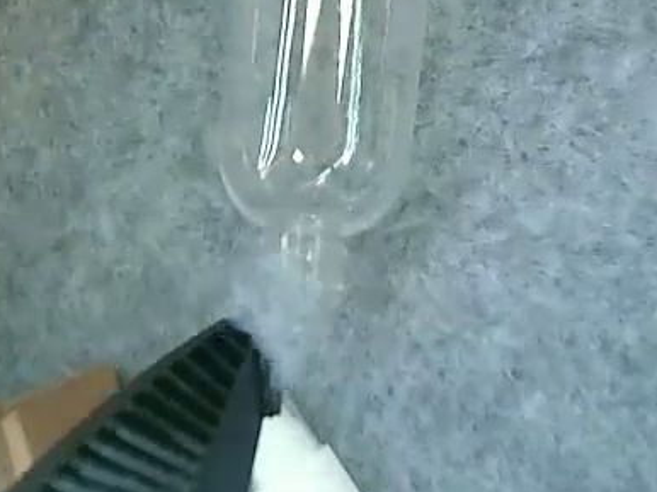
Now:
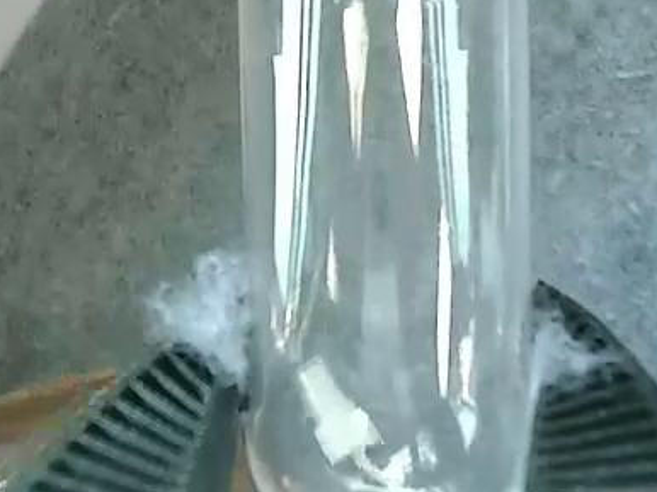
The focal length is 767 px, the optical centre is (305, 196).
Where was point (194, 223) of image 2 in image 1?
[57, 159]
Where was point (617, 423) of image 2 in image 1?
on the gripper
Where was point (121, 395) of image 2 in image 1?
on the gripper
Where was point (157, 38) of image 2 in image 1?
out of view
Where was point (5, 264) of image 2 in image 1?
out of view
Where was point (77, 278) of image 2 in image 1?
out of view
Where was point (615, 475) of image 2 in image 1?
on the gripper
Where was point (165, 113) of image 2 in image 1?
out of view
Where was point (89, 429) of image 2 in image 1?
on the gripper
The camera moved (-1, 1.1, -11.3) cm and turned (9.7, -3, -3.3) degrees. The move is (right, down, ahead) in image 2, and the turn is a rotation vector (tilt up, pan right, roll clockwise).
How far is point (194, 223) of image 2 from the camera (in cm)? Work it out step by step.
Same point in image 1: (57, 159)
Lens distortion: small
Corrected for the turn = (57, 159) rotated by (-9.7, 3, 3.3) degrees = (98, 276)
Disparity in x = 98 - 194 = -96 px
Pixels from centre = 98 - 305 = -207 px
Depth = (focal length * move right - pixels from centre * move ahead) / disparity = (767 * (-1) - (-207) * (-11.3)) / (-96) = (-767 - 2339.1) / (-96) = -3106.1 / (-96) = 32.4 cm
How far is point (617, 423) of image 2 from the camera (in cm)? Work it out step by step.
Same point in image 1: it moves with the camera, so can't triangulate
Depth: about 8.7 cm
